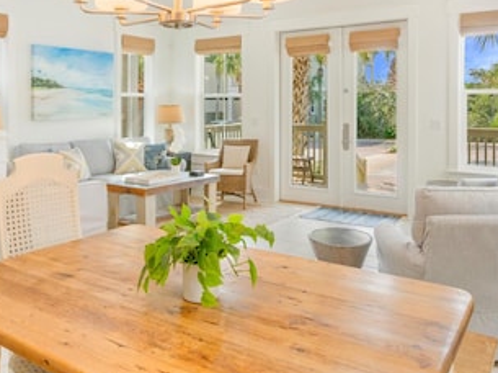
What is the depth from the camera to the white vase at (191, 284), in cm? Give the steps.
Edges: (192, 264), (192, 303)
Real span across the line of sight ≈ 11.5 cm
Span in pixels = 303 − 264 = 39 px
Focal length ≈ 490 px
Depth = focal length × real span ÷ span in pixels = 490 × 11.5 ÷ 39 = 144.5 cm
